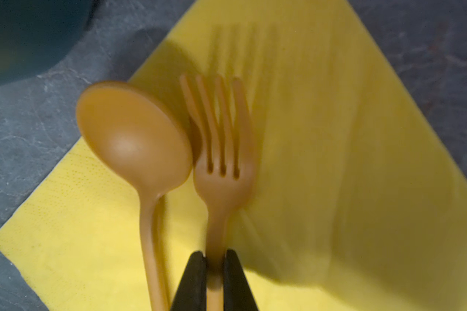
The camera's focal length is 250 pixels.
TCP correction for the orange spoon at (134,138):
left 0.025 m, up 0.048 m
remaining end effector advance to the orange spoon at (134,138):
0.010 m
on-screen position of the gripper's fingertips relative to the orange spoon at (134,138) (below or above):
below
